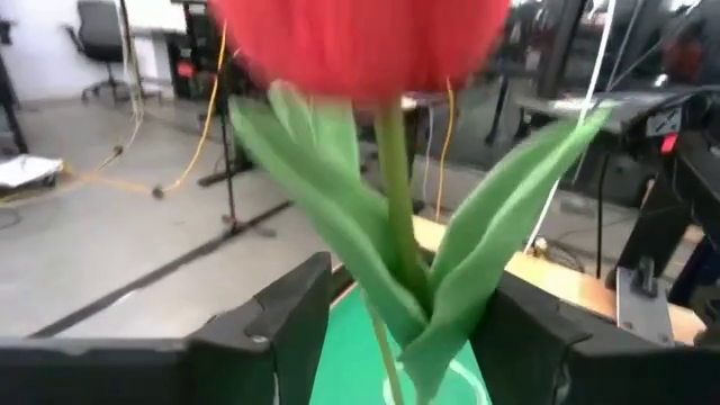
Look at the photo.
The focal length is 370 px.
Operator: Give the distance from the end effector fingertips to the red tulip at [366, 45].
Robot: 0.069 m
